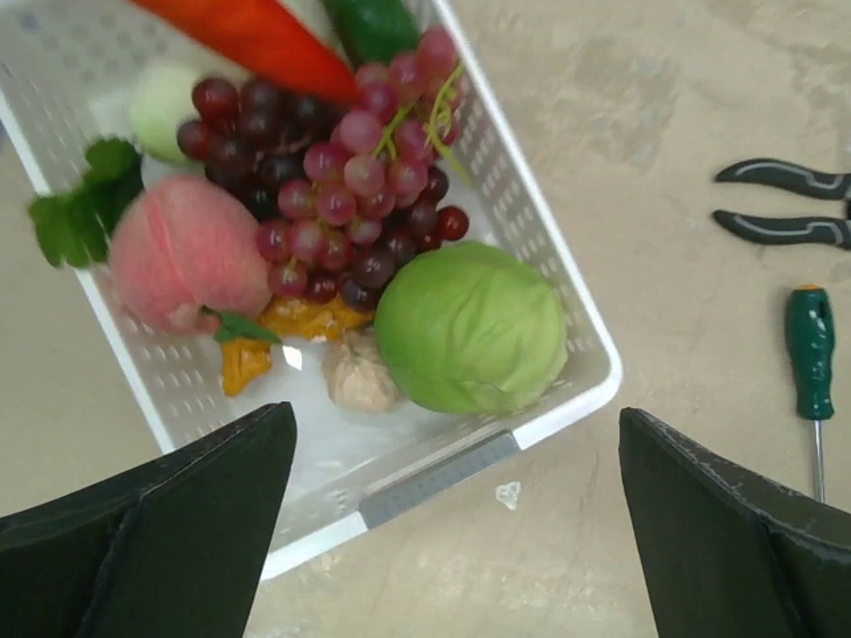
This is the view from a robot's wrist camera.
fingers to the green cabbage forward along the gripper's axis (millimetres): 90
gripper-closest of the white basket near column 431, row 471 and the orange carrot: white basket
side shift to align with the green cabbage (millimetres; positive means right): 2
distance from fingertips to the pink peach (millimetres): 171
